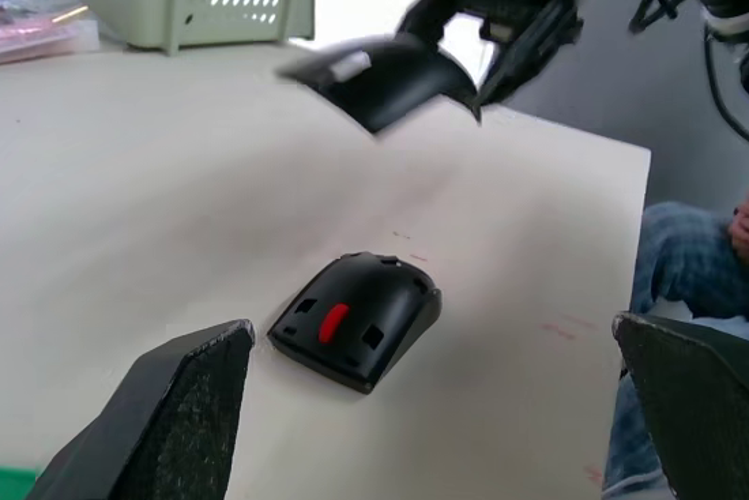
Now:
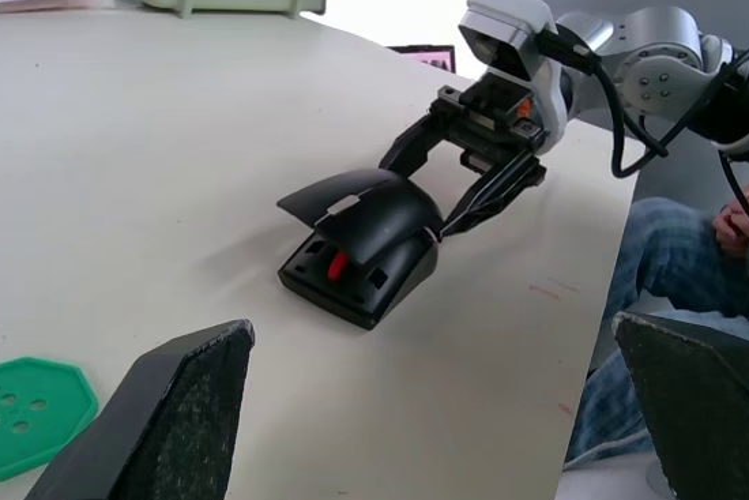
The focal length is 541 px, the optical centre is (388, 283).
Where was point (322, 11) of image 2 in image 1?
[311, 36]
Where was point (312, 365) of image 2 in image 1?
[305, 443]
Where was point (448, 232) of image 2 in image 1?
moved
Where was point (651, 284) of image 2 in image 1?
[667, 291]
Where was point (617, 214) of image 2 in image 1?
[629, 233]
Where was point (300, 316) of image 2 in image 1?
[291, 384]
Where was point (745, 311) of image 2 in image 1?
out of view
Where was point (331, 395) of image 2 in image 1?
[327, 479]
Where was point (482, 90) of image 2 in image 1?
moved
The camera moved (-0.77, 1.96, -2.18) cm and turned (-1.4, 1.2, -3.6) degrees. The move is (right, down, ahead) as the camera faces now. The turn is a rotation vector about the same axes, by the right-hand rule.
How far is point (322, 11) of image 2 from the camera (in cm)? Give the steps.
Same point in image 1: (311, 36)
Lens distortion: small
With the camera's turn undone = (311, 36) rotated by (1.4, -1.2, 3.6) degrees = (315, 14)
Parallax in x = 315 - 322 = -7 px, too small to triangulate
Depth ≈ 86.3 cm
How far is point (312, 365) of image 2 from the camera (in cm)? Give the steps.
Same point in image 1: (305, 443)
Lens distortion: small
With the camera's turn undone = (305, 443) rotated by (1.4, -1.2, 3.6) degrees = (285, 423)
Parallax in y = 423 - 365 = 58 px
Pixels from centre = 423 - 283 = 140 px
Depth = (focal length × move down - pixels from centre × move ahead) / parallax = (541 × 1.96 - 140 × (-2.18)) / 58 = (1060.36 - (-305.2)) / 58 = 1365.56 / 58 = 23.5 cm
